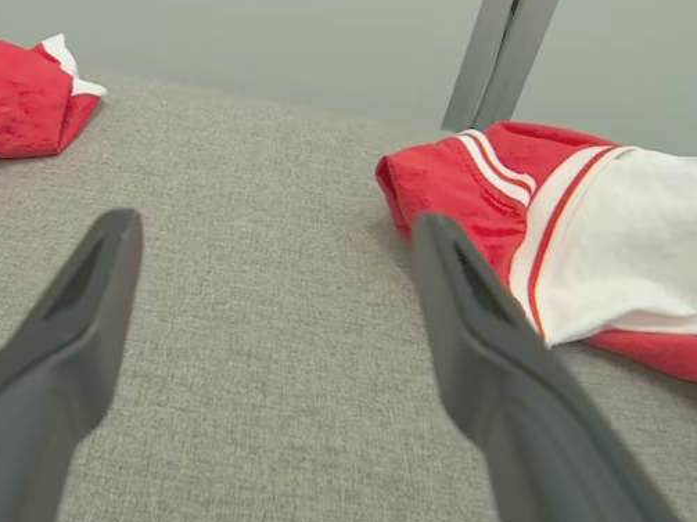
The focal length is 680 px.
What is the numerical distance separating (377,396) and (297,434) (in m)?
0.04

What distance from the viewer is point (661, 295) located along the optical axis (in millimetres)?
299

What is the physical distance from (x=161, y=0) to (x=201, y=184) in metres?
0.45

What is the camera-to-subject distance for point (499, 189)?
1.039 ft

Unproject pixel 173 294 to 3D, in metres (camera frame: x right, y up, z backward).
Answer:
(-0.072, -0.014, -0.273)

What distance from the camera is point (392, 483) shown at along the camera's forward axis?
233 millimetres

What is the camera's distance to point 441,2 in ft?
2.33

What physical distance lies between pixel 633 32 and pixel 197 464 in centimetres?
69.9

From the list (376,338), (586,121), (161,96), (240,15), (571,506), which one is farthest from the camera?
(586,121)

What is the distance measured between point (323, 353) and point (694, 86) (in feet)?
2.23

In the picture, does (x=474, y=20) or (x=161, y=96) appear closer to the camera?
(x=161, y=96)

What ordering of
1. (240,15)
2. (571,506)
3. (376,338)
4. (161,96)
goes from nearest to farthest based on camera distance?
(571,506), (376,338), (161,96), (240,15)

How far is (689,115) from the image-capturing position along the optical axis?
2.621 feet

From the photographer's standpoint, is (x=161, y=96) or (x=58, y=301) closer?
(x=58, y=301)

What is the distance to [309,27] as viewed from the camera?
2.354 feet

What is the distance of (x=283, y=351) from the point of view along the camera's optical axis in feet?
0.87

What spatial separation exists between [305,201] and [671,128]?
61.1 cm

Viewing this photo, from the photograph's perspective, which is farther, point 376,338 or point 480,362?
point 376,338

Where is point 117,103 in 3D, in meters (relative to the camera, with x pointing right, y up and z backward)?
(-0.145, 0.099, -0.401)

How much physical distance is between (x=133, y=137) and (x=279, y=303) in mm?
152

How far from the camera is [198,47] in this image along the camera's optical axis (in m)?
0.72

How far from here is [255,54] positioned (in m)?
0.73

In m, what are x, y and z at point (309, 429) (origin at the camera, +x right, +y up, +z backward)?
(-0.014, -0.058, -0.240)
